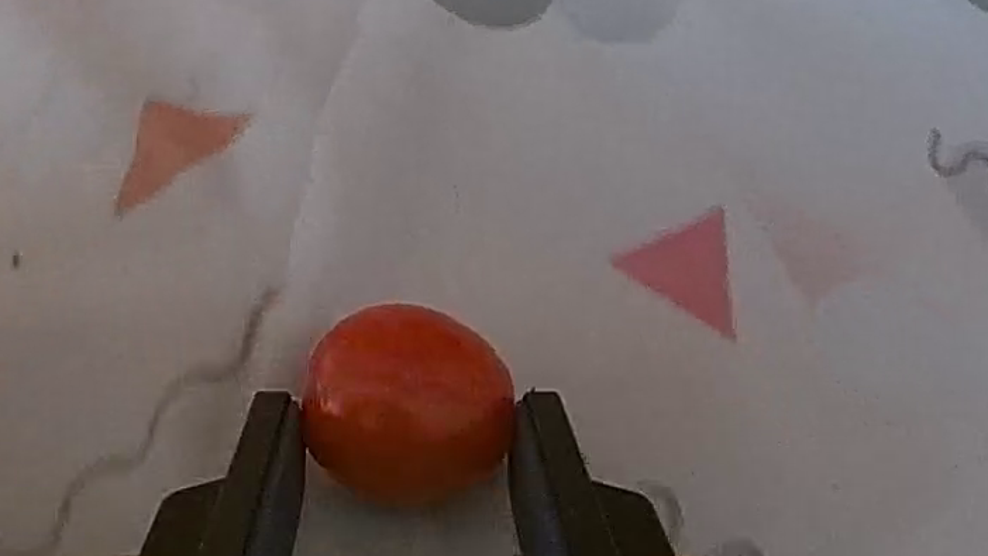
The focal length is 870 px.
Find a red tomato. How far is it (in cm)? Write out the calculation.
Pixel: (410, 407)
Edge pixels: (306, 387), (513, 425)
Span in the image = sqrt((513 - 306)**2 + (425 - 387)**2) = 210 px
Actual span ~ 2.8 cm
Depth = focal length * actual span / span in the image = 870 * 2.8 / 210 = 11.6 cm
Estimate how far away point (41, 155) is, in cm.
16.8
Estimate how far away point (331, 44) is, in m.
0.18
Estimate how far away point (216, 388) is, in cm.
13.5
